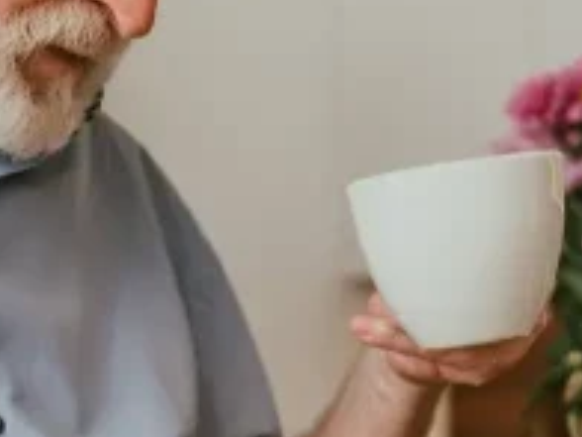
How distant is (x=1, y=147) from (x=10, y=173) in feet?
0.09

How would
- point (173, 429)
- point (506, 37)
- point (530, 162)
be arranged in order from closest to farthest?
1. point (530, 162)
2. point (173, 429)
3. point (506, 37)

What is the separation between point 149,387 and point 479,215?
10.2 inches

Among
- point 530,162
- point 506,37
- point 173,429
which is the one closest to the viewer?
point 530,162

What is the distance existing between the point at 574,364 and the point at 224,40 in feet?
3.21

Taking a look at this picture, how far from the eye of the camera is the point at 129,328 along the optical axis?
1060mm

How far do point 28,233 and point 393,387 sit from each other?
225 mm

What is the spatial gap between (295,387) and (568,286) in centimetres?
96

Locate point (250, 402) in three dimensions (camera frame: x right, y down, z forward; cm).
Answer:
(-2, 11, 113)

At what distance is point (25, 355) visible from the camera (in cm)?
98

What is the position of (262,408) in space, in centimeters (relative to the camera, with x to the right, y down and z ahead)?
(-2, 12, 114)

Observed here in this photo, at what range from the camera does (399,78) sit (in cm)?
228

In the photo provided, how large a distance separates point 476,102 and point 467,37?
0.08 metres

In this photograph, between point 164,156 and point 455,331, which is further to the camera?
point 164,156

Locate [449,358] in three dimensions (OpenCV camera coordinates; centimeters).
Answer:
(8, 7, 98)

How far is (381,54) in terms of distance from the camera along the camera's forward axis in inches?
90.7

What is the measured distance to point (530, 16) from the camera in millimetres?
2134

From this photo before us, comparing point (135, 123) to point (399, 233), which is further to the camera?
point (135, 123)

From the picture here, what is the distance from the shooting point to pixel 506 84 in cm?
215

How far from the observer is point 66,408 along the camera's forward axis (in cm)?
99

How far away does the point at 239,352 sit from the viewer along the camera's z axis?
44.9 inches

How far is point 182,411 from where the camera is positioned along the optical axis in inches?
41.4

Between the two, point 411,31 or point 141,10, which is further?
point 411,31
